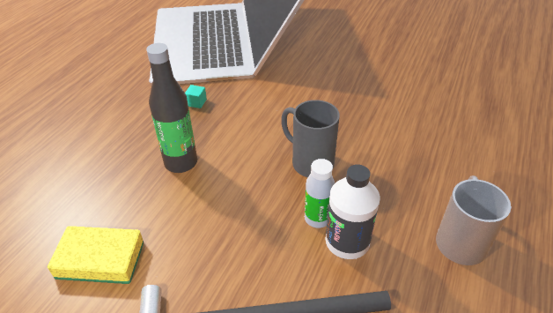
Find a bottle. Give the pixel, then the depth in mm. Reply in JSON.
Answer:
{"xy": [351, 213], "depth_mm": 621}

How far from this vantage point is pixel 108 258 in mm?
660

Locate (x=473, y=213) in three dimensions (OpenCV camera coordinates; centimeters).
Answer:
(29.6, 8.6, 70.8)

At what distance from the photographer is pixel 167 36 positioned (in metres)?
1.126

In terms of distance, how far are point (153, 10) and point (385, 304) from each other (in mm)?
978

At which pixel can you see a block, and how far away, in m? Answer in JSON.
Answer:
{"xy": [195, 96], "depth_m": 0.927}

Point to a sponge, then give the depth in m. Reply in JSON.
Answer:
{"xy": [97, 255], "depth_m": 0.664}

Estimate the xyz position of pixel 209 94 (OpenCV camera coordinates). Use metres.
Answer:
(-0.141, -0.129, 0.980)

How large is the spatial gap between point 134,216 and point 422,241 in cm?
45.1

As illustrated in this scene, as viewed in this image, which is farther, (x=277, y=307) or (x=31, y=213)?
(x=31, y=213)

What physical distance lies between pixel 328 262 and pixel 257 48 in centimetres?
53.6

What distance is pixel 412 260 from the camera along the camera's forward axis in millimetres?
690

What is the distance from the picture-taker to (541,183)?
79.5 centimetres

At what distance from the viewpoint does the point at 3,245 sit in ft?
2.345

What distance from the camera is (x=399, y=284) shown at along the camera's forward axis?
0.663 m

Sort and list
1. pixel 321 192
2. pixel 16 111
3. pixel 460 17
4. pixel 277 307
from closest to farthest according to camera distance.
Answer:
pixel 277 307, pixel 321 192, pixel 16 111, pixel 460 17

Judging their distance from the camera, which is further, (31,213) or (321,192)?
(31,213)

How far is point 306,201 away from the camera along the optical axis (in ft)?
2.324

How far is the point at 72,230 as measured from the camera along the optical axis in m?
0.695

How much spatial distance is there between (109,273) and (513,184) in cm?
65.6
